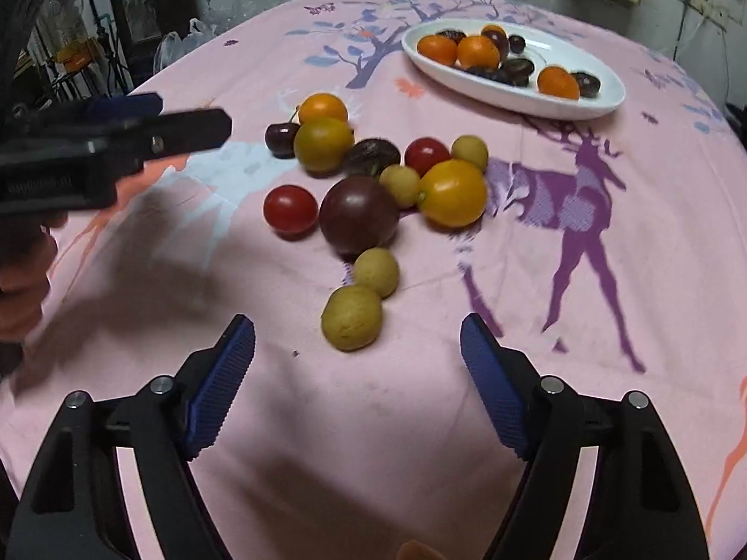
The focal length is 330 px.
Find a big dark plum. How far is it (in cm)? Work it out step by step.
Location: (359, 214)
Endpoints: (322, 233), (393, 197)
Apparent size = √((393 − 322)² + (233 − 197)²) = 80 px
Real size ≈ 4.0 cm
Depth = focal length × real size ÷ apparent size = 330 × 4.0 ÷ 80 = 16.5 cm
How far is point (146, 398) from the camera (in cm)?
6.2
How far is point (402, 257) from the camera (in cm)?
17.5
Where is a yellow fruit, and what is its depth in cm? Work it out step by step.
Location: (454, 194)
Endpoints: (452, 158), (452, 229)
Apparent size = 229 − 158 = 71 px
Real size ≈ 3.9 cm
Depth = focal length × real size ÷ apparent size = 330 × 3.9 ÷ 71 = 18.1 cm
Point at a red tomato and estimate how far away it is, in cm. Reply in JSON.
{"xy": [290, 209], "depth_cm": 17.6}
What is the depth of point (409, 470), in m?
0.105
